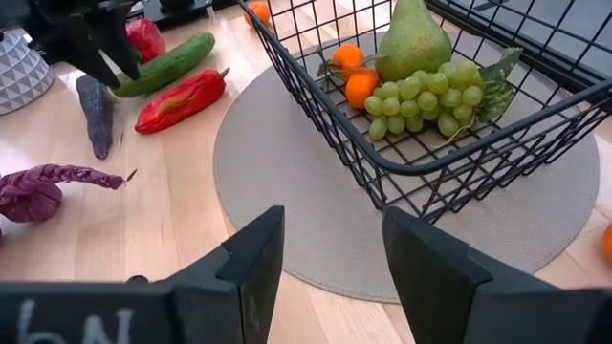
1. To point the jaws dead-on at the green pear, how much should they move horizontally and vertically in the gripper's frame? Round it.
Right: 8 cm, up: 7 cm.
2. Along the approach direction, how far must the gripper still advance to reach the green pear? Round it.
About 21 cm.
